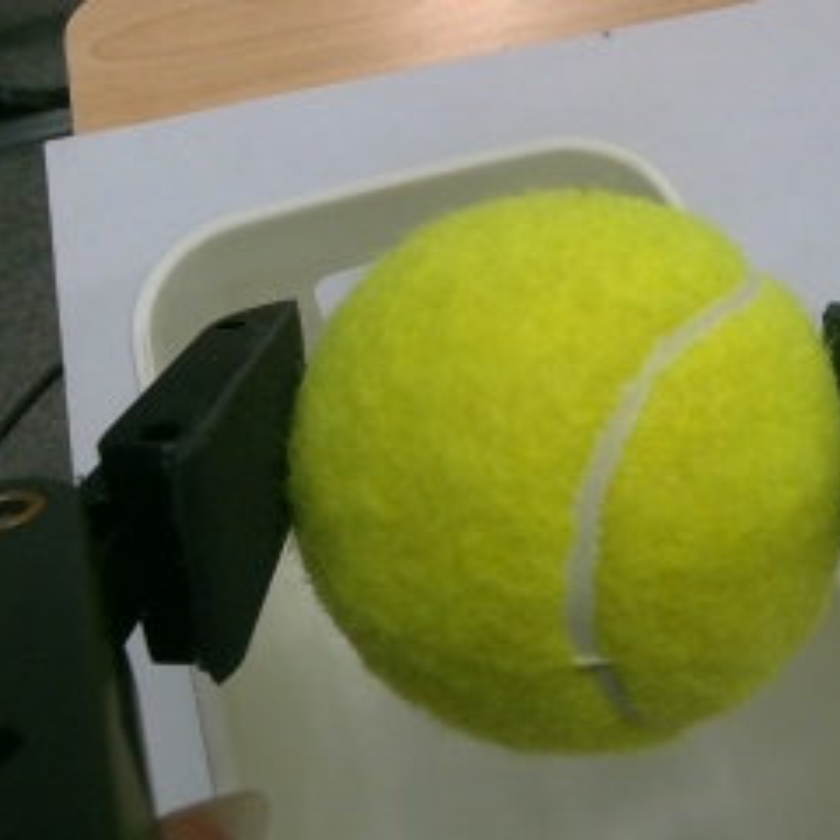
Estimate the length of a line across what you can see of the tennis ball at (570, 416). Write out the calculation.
Actual size ≈ 5.5 cm
Edge pixels: (570, 190), (570, 750)
Size in pixels = 750 − 190 = 560 px
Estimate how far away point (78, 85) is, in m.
0.304
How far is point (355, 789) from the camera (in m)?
0.185
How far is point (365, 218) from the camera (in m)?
0.149
